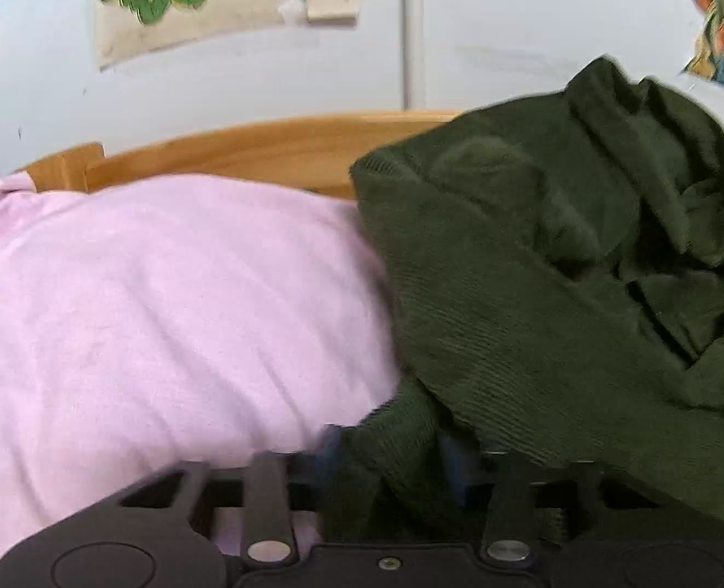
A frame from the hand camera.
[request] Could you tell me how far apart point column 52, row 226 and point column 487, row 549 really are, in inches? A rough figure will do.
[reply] approx. 10 inches
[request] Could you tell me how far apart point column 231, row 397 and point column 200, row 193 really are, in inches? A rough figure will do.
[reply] approx. 5 inches
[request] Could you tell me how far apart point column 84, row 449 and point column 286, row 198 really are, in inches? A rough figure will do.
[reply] approx. 7 inches
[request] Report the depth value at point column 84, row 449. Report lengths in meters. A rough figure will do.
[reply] approx. 0.12 meters
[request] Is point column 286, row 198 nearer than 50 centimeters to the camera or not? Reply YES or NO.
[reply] YES
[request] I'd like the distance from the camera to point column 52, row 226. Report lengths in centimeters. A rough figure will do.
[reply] approx. 20 centimeters
